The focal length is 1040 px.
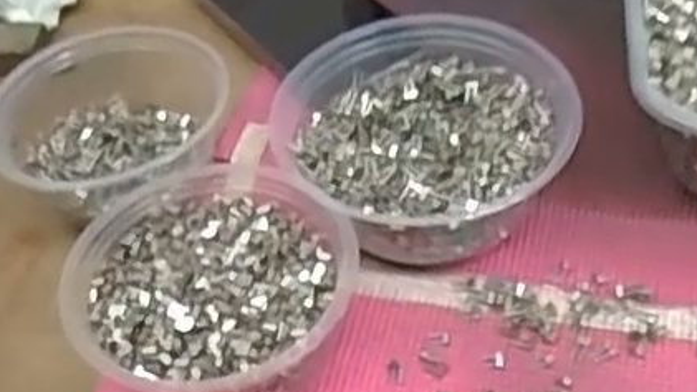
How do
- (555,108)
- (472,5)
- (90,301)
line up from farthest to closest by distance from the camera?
(472,5), (555,108), (90,301)

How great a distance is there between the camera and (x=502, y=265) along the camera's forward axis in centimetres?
47.4

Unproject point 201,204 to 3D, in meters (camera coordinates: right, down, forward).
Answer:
(-0.064, 0.004, 0.456)

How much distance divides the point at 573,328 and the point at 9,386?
251 mm

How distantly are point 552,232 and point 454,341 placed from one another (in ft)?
0.244

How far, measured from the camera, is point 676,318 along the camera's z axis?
0.445 m

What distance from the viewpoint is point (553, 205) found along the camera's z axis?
49.1 centimetres

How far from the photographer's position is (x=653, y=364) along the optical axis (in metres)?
0.432

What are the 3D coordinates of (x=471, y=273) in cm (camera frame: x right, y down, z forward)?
(5.6, 3.6, 47.6)

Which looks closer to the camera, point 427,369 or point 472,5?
point 427,369

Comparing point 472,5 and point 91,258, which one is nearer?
point 91,258

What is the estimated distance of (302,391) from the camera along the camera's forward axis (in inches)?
17.43

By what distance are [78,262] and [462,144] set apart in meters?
0.178

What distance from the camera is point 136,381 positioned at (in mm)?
395

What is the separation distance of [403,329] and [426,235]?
0.144ft

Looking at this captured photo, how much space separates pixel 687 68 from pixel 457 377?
17.5 centimetres

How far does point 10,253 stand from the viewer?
53.0cm

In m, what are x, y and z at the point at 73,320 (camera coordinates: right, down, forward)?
(-0.107, 0.048, 0.412)

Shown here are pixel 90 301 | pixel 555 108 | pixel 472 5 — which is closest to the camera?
pixel 90 301

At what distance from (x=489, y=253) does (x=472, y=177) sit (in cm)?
4.6

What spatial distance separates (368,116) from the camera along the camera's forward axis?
50.9 cm

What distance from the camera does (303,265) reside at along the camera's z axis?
429mm

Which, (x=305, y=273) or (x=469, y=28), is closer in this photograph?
(x=305, y=273)
